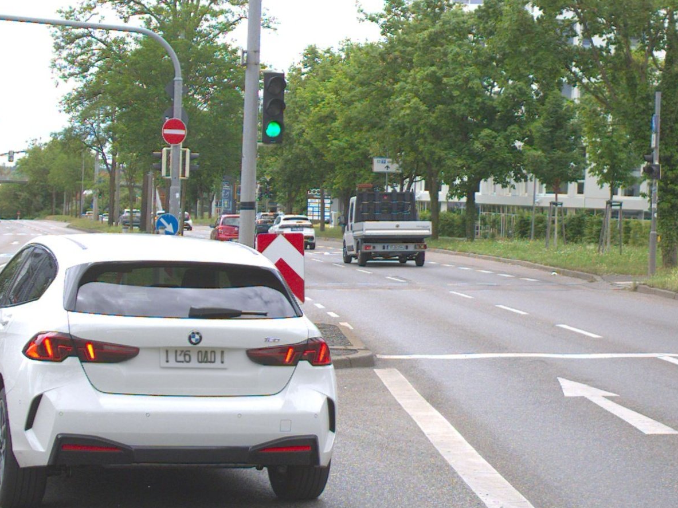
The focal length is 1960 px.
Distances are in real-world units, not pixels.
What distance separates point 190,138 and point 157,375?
34018mm

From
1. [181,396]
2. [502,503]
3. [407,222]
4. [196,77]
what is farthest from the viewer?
[407,222]

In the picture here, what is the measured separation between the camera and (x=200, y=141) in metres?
42.9

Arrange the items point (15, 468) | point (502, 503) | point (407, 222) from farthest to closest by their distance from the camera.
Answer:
point (407, 222) → point (502, 503) → point (15, 468)

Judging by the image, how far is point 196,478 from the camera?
9555mm

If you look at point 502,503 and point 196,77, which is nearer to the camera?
point 502,503

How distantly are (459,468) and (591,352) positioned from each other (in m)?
10.8

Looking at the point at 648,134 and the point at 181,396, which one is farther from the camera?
the point at 648,134

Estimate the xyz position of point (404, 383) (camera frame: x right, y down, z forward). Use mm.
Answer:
(637, 1240, 18945)

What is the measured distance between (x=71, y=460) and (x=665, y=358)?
13.4 metres

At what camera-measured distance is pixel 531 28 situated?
48824mm

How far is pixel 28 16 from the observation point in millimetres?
43101

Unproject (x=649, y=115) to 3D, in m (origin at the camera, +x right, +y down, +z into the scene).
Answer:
(7.81, -3.46, 49.53)

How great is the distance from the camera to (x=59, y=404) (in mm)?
9571

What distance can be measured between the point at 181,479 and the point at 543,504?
8.20ft

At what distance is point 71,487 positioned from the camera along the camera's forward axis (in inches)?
375

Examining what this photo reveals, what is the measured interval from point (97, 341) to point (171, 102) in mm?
41363

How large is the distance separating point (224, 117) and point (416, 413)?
3349 centimetres

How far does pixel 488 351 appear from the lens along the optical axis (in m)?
23.2

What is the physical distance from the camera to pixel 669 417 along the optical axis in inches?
627

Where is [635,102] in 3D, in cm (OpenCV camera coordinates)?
(747, -379, 4958)

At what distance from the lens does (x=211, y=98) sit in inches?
1935

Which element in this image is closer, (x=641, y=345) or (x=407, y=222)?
(x=641, y=345)
